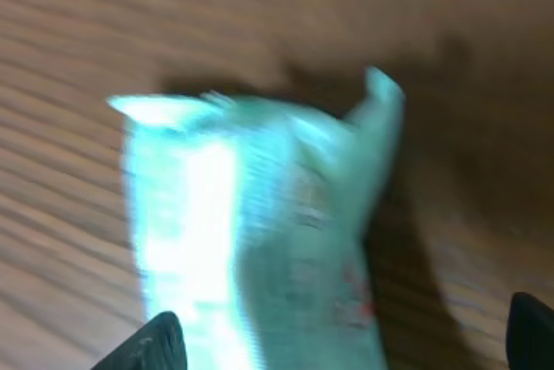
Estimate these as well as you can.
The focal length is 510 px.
To bring the tool in line with the light green snack packet at pixel (x=258, y=174), nudge it left.
